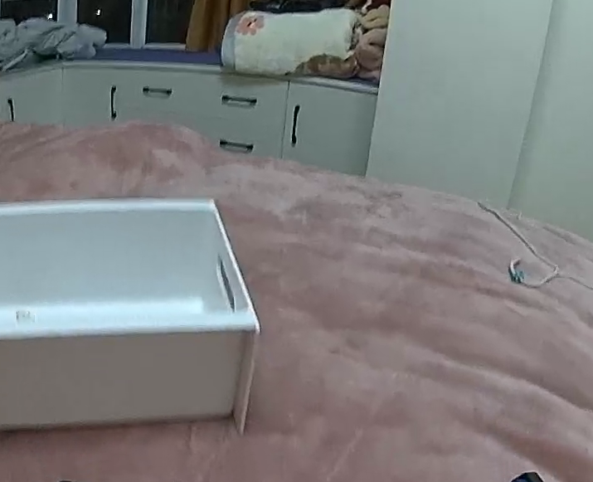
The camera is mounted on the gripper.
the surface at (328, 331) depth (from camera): 456 mm.
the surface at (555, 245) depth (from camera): 661 mm.
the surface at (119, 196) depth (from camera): 676 mm.
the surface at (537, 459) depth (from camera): 323 mm.
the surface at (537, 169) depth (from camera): 1193 mm.
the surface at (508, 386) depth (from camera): 396 mm.
